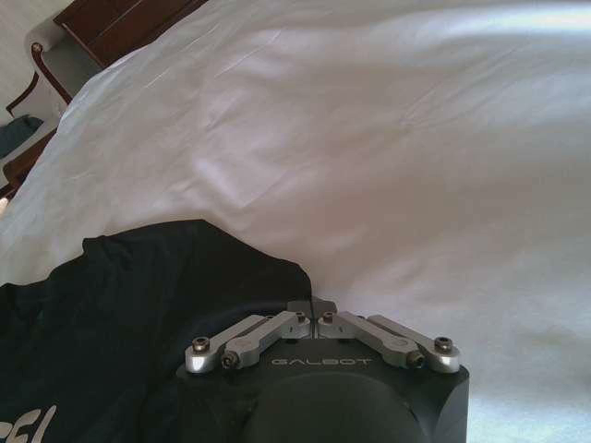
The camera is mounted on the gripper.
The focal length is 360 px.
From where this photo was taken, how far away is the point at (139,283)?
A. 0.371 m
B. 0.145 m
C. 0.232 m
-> A
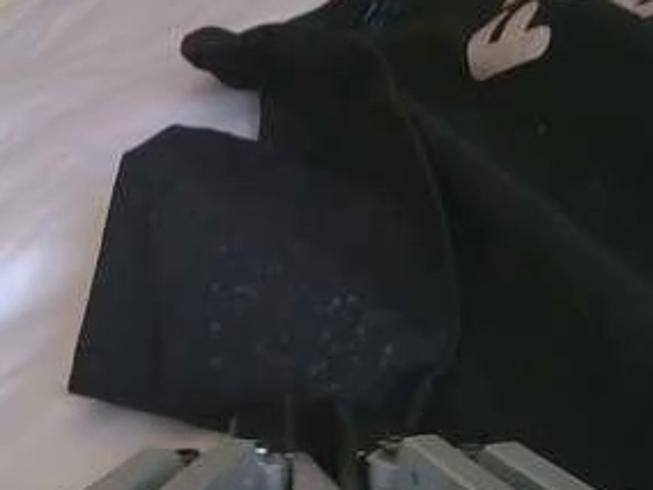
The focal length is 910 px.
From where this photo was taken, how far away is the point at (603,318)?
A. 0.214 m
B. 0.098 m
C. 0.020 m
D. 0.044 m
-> A
